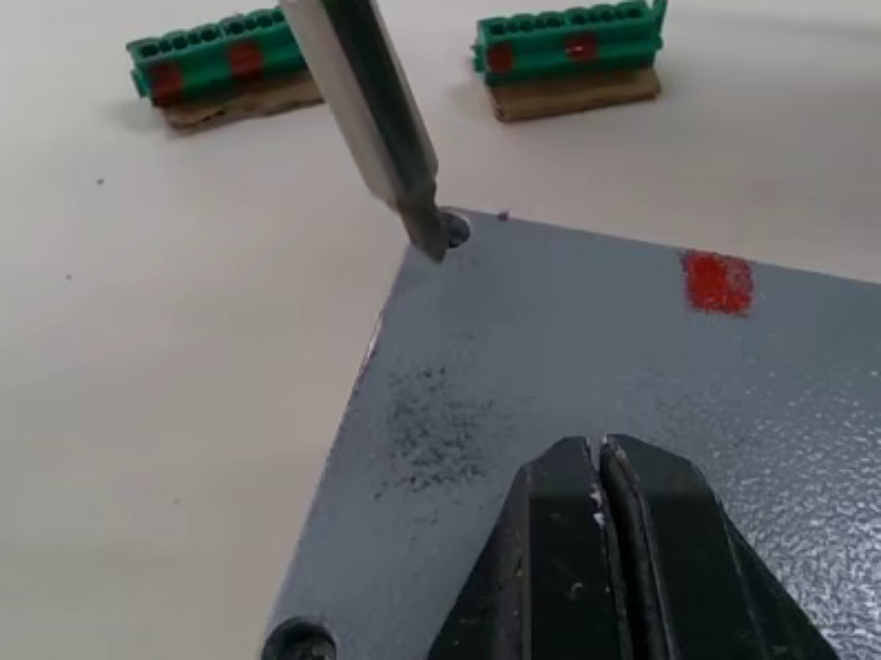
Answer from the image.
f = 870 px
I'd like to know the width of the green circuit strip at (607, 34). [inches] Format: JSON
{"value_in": 0.6}
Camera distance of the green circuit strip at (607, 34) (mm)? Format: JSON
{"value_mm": 203}
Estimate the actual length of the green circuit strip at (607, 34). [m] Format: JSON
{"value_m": 0.045}
